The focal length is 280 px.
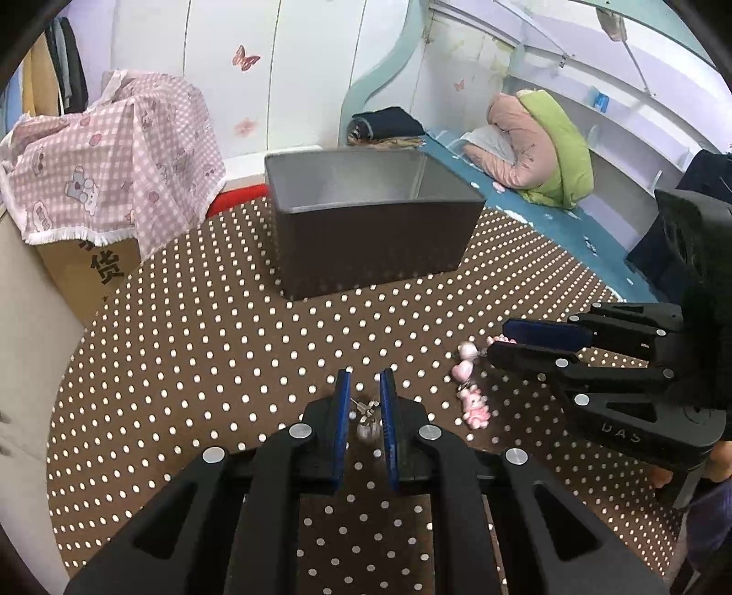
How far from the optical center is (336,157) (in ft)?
0.683

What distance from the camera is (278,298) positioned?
186mm

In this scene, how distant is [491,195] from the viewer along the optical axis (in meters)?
1.083

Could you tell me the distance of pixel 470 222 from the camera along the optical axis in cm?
19.1

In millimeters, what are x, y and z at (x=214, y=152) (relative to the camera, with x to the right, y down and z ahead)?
(-612, -618, 891)

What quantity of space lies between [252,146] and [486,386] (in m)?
1.439

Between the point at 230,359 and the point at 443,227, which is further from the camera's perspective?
the point at 443,227

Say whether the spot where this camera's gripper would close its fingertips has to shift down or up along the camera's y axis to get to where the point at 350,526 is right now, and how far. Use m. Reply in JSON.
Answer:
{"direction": "down", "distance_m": 0.067}

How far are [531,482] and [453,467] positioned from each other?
22 mm

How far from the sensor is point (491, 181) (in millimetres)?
1205

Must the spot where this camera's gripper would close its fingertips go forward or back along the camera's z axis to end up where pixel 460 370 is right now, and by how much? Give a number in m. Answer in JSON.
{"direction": "forward", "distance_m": 0.027}

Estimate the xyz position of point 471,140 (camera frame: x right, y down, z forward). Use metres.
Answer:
(0.555, -0.891, 1.252)

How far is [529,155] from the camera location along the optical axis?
1038 millimetres

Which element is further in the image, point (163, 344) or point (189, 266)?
point (189, 266)

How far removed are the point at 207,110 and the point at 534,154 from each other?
4.791 feet

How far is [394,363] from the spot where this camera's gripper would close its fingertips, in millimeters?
39

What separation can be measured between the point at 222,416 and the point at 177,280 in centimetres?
11.8

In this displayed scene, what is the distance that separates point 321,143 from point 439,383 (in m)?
1.499

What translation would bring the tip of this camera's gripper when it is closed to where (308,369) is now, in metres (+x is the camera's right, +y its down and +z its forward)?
(-0.033, 0.000, 0.025)

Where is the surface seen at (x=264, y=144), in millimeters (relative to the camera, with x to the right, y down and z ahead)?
(-511, -801, 1169)

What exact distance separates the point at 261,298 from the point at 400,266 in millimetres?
99

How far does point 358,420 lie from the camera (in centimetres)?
13.9

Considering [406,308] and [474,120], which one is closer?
[406,308]

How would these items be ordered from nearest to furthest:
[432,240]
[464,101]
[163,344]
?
[163,344], [432,240], [464,101]

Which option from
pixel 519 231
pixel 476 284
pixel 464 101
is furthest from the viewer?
pixel 464 101

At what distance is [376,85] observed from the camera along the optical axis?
3.732 ft

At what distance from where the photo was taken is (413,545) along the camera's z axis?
3.84 inches
